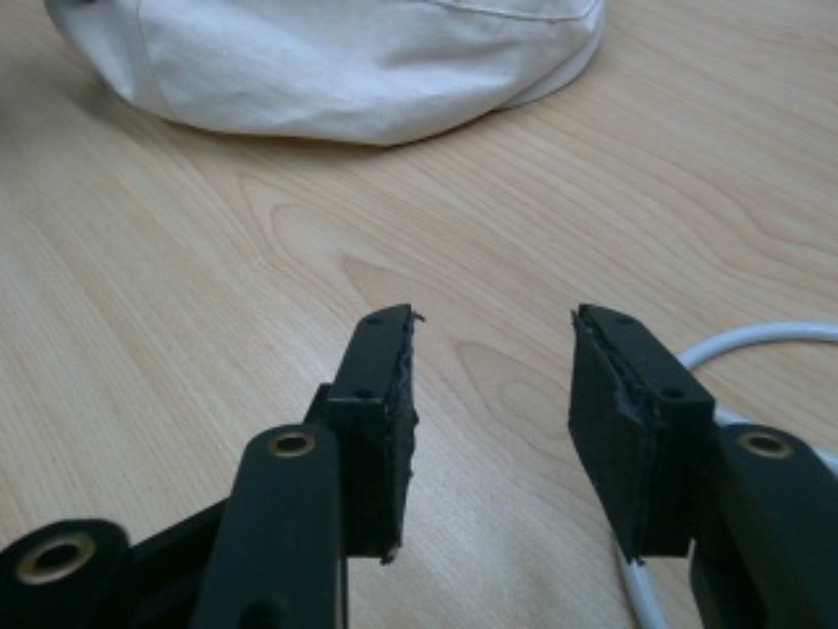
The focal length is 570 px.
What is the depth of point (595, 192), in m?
0.227
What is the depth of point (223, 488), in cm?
15.2
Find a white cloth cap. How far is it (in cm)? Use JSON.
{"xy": [352, 72], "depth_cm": 23.2}
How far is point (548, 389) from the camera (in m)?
0.170
